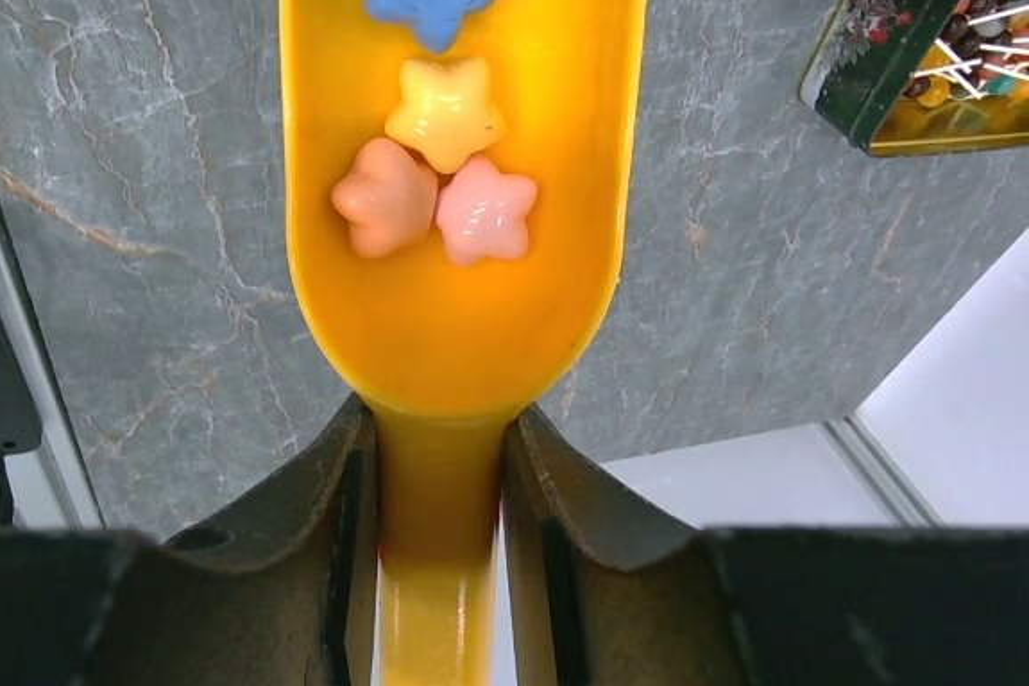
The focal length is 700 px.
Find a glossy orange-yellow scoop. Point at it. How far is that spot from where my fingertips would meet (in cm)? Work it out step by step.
Where the fingertips would meet: at (444, 400), depth ≈ 14.9 cm
Glossy orange-yellow scoop: at (446, 346), depth ≈ 12.6 cm
Forward = object depth - fingertip depth = 12.6 - 14.9 = -2.3 cm
Right of the fingertips ≈ 0.1 cm
Down from the fingertips ≈ -1.3 cm
Total distance = sqrt(forward^2 + right^2 + down^2) = sqrt((-2.3)^2 + 0.1^2 + (-1.3)^2) = 2.6 cm
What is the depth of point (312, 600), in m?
0.068
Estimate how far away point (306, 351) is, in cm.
40.6
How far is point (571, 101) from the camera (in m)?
0.121
